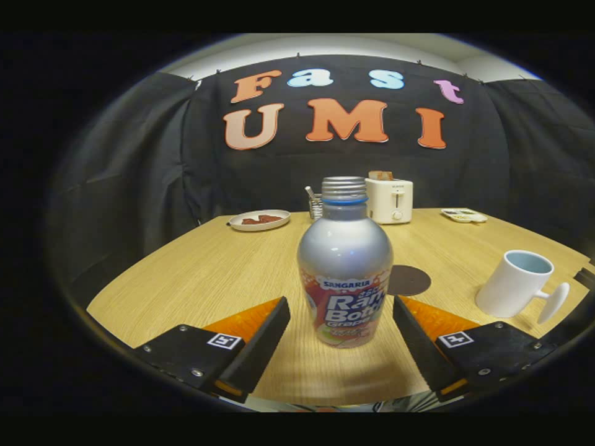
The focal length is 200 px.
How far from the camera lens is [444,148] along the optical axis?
596mm

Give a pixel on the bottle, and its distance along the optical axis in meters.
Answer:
(344,266), 0.106 meters

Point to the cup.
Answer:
(514, 284)

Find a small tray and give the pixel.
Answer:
(464,215)

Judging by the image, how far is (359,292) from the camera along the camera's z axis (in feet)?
0.359

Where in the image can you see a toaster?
[389,199]

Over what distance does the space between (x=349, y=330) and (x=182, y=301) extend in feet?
0.766

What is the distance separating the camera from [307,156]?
747 mm

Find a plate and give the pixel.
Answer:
(260,220)

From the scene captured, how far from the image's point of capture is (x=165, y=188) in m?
0.776

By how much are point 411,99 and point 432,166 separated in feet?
1.104

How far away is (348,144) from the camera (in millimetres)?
698

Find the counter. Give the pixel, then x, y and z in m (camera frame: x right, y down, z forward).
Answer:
(212,272), at (-0.145, 0.092, 0.312)

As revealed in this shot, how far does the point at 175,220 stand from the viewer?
0.845 meters

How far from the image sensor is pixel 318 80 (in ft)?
2.054

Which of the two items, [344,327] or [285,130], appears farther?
[285,130]

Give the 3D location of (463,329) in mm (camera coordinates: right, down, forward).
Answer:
(83, 65, 64)

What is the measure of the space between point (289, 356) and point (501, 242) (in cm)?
47.3

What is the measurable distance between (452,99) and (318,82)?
57.1cm

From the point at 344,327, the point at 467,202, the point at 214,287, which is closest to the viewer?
the point at 344,327

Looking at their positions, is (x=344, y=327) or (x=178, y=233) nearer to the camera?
(x=344, y=327)

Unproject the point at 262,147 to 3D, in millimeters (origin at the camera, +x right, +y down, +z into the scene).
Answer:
(-153, -351, 768)

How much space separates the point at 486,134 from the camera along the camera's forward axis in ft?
1.666
